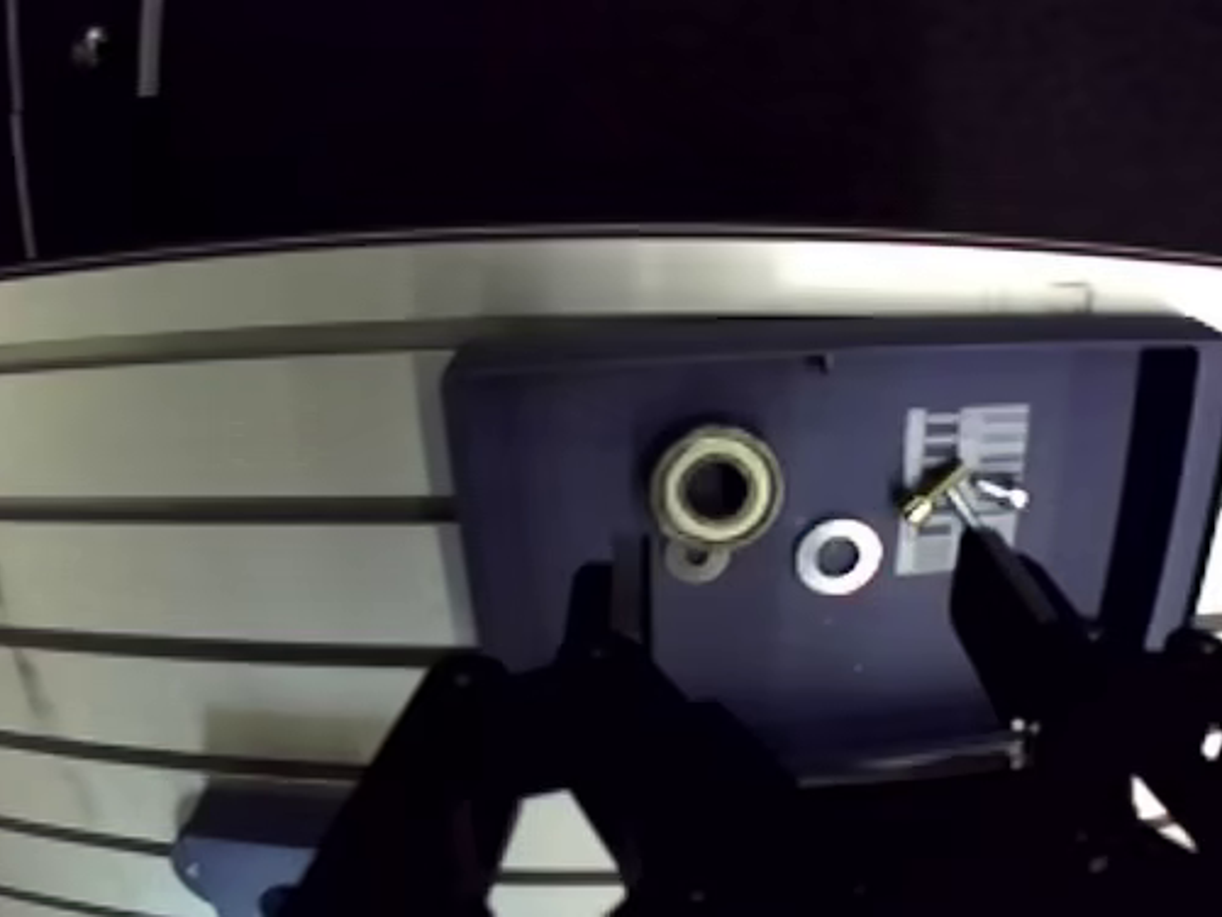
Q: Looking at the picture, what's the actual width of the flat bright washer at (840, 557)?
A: 1 inch.
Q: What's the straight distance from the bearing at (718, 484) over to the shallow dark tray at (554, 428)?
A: 2 inches.
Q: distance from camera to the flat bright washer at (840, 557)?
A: 10 inches.
